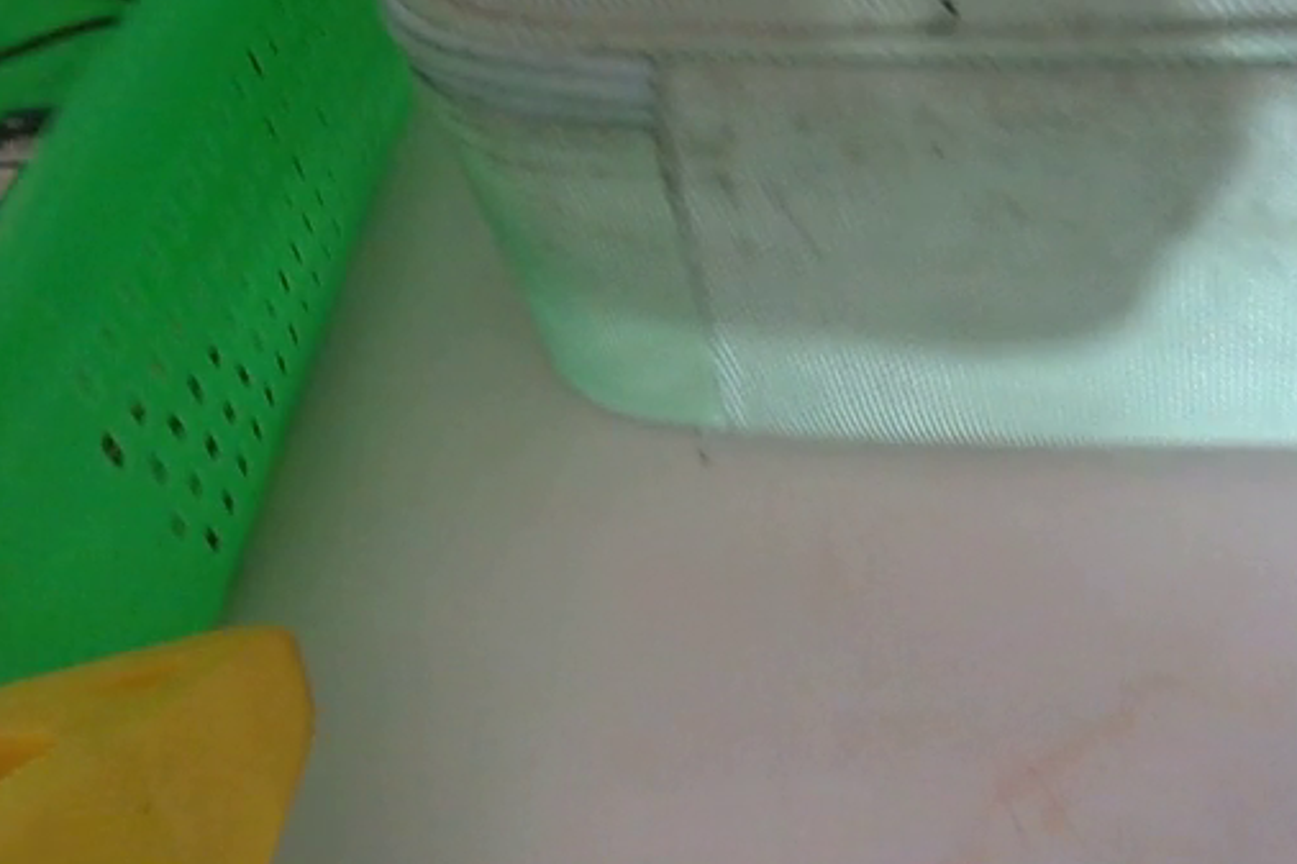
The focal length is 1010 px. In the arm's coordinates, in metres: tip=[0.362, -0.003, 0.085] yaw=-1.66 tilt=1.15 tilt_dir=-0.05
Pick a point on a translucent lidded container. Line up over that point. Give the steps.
Translucent lidded container: at (1003, 219)
Spot straight below the gripper: (844, 852)
Error right in the picture ≈ 0.027 m
Error up in the picture ≈ 0.067 m
Picture right, in the arm's axes = (cos(yaw), sin(yaw)) = (cos(-1.66), sin(-1.66)) = (-0.089, -0.996)
Picture up, in the arm's axes = (-sin(yaw), cos(yaw)) = (0.996, -0.089)
Move = error right · picture right + error up · picture up = 0.027 · (-0.089, -0.996) + 0.067 · (0.996, -0.089) = (0.064, -0.033) m
Goal = tip + move = (0.362, -0.003) + (0.064, -0.033) = (0.426, -0.036) m
Length of the move = √(0.064² + (-0.033)²) = 0.072 m
Lined up before the move (within 0.02 m)? 0.072 ≥ 0.02, so no
